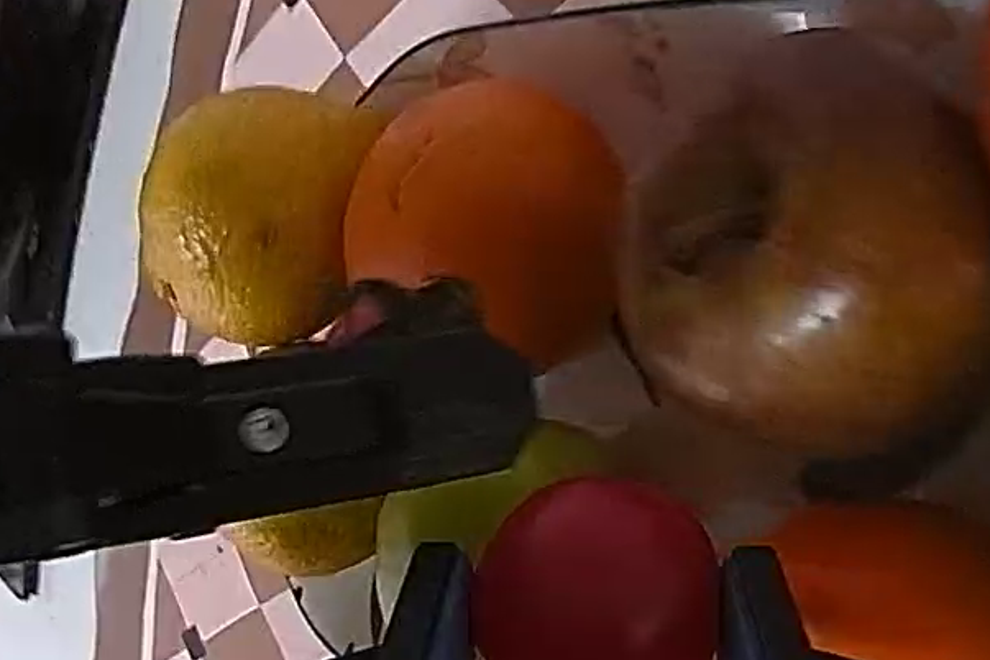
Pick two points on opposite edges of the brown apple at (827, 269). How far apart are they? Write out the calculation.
Physical span ≈ 5.4 cm
Edges: (686, 138), (970, 401)
Span in the image = √((970 - 686)² + (401 - 138)²) = 387 px
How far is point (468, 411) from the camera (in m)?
0.128
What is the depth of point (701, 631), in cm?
11.4
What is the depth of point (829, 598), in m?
0.130
